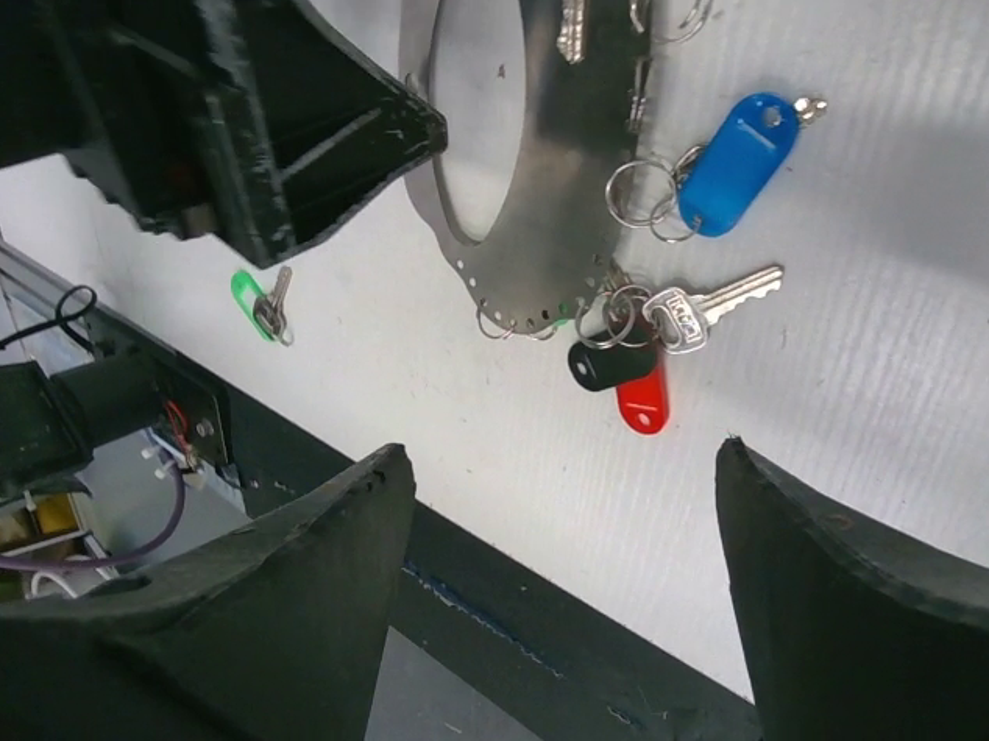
Reading the photo right to left like a line of Arabic text, do you come to the red tag near (643, 393) before or after the photo's centre?
(A) before
(B) after
=> A
If a spotlight crossed the photo starting at the right edge, would it light the blue-tagged key near (754, 141) before or after lighting the centre?
(A) before
(B) after
=> A
To remove the red tag near (643, 393) from the shot by discarding one half, left or right, which half goes?
(A) left
(B) right
=> B
